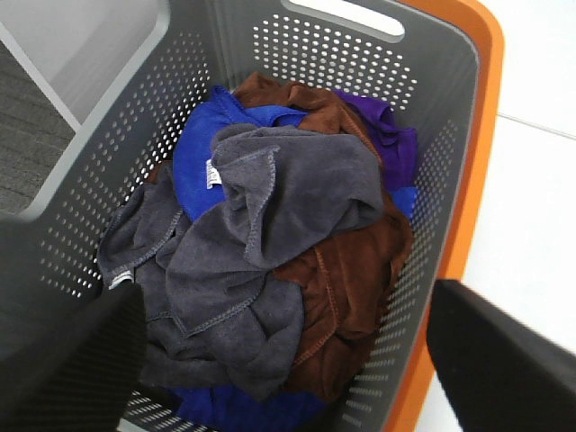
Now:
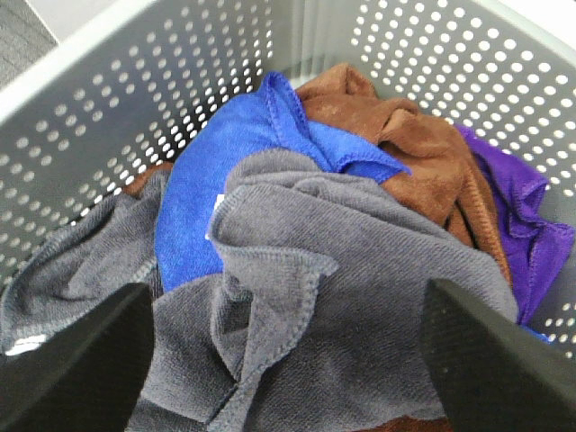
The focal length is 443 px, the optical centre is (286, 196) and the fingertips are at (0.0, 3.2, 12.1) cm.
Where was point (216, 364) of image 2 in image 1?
[237, 244]
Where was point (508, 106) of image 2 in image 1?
[362, 72]
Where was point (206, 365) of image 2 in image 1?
[232, 245]
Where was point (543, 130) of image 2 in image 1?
[383, 80]
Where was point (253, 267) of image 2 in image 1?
[241, 170]
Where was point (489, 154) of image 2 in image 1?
[355, 100]
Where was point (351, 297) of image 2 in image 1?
[295, 180]
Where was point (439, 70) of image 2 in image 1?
[310, 60]
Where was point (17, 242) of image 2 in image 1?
[93, 227]
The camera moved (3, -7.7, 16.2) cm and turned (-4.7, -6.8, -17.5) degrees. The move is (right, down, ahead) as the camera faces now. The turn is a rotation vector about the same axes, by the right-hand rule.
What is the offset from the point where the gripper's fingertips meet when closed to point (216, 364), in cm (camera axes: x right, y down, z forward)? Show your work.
Same point in image 1: (237, 244)
Lens distortion: small
With the camera's turn undone = (237, 244) rotated by (4.7, 6.8, 17.5) degrees = (283, 199)
Shift in y = 199 - 364 = -165 px
Pixels from centre = 199 - 196 = 3 px
Depth = (focal length * move down - pixels from centre * move ahead) / shift = (443 * (-7.7) - 3 * 16.2) / (-165) = (-3411.1 - 48.6) / (-165) = -3459.7 / (-165) = 21.0 cm
Right of the camera = (x - centre x) * depth / focal length = (216 - 286) * 21.0 / 443 = -3.3 cm
Down from the camera = (y - centre y) * depth / focal length = (364 - 196) * 21.0 / 443 = 8.0 cm
Offset = (right, down, depth) - fingertips = (-3.3, 8.0, 21.0) - (0.0, 3.2, 12.1) = (-3.3, 4.8, 8.9) cm
Between the fingers? no
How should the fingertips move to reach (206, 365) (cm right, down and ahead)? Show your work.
Same point in image 1: (232, 245)
Lens distortion: small
With the camera's turn undone = (232, 245) rotated by (4.7, 6.8, 17.5) degrees = (278, 198)
Shift in y = 198 - 365 = -167 px
Pixels from centre = 198 - 196 = 2 px
Depth = (focal length * move down - pixels from centre * move ahead) / shift = (443 * (-7.7) - 2 * 16.2) / (-167) = (-3411.1 - 32.4) / (-167) = -3443.5 / (-167) = 20.6 cm
Right of the camera = (x - centre x) * depth / focal length = (206 - 286) * 20.6 / 443 = -3.7 cm
Down from the camera = (y - centre y) * depth / focal length = (365 - 196) * 20.6 / 443 = 7.9 cm
Offset = (right, down, depth) - fingertips = (-3.7, 7.9, 20.6) - (0.0, 3.2, 12.1) = (-3.7, 4.7, 8.5) cm
Between the fingers? no
